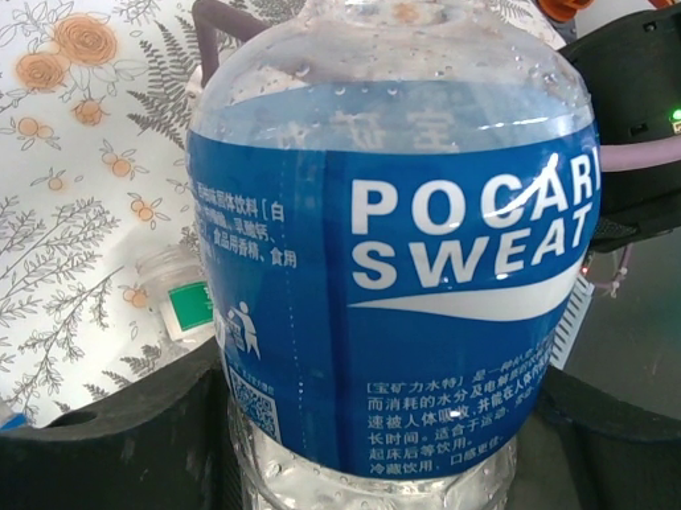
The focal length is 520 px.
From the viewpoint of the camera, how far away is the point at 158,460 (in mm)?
72

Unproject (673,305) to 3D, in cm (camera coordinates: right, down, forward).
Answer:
(42.0, 6.4, 63.0)

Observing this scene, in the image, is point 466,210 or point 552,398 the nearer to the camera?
point 466,210

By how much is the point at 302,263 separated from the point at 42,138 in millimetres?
358

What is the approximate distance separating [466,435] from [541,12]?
77.4cm

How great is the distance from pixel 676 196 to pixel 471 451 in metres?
0.164

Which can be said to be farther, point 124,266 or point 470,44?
point 124,266

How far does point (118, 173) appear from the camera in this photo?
370mm

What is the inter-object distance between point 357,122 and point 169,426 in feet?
0.166

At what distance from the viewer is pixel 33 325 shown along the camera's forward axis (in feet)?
1.068

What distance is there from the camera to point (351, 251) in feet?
0.201

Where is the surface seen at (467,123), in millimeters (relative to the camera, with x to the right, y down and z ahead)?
(15, -16, 61)

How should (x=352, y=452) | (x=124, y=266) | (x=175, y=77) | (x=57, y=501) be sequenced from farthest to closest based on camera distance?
(x=175, y=77)
(x=124, y=266)
(x=352, y=452)
(x=57, y=501)

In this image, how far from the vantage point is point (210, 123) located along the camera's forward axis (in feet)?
0.232

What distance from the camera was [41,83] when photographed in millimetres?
361

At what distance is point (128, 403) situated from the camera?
8.1 centimetres

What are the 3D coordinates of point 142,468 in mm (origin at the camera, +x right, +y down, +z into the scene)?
(-26, 28, 67)

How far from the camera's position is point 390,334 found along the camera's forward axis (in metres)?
0.066

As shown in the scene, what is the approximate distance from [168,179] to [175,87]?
0.248 feet

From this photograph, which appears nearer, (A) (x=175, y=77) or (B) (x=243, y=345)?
(B) (x=243, y=345)

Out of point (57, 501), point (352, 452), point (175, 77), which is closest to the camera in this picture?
point (57, 501)

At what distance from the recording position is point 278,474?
8.7cm

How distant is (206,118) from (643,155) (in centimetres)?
17.3
